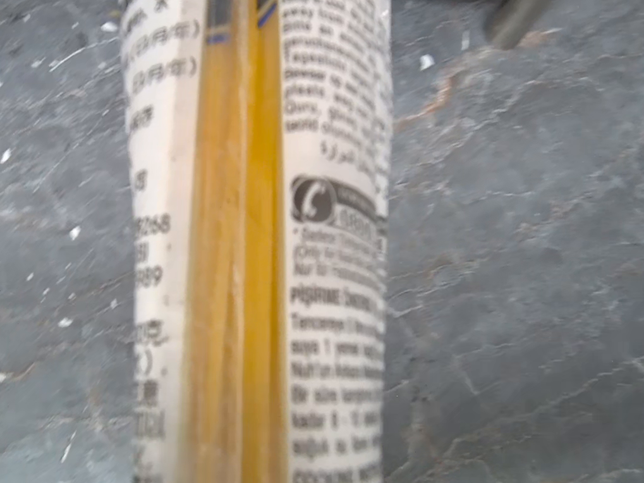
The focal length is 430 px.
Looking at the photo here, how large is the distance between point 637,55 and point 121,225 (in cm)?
36.2

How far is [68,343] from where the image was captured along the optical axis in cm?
20.3

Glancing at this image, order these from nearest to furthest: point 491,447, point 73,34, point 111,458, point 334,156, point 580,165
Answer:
point 334,156 → point 111,458 → point 491,447 → point 73,34 → point 580,165

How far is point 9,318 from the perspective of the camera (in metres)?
0.20

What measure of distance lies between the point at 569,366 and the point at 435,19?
224 millimetres

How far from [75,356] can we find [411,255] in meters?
0.20

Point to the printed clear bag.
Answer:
(256, 290)

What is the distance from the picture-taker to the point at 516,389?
24.9 cm

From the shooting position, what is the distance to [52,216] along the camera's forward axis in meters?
0.22

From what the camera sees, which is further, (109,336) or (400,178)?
(400,178)

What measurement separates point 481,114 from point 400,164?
0.07 m

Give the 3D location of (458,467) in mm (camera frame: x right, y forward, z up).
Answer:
(69, 229, -112)

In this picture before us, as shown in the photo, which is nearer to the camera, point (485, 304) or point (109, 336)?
point (109, 336)

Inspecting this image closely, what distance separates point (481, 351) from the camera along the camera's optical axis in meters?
0.25

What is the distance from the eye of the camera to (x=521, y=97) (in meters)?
0.31

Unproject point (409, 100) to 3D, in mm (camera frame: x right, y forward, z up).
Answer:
(53, 294, 84)

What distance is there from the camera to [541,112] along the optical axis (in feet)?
1.02

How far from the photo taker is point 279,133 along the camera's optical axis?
72 millimetres
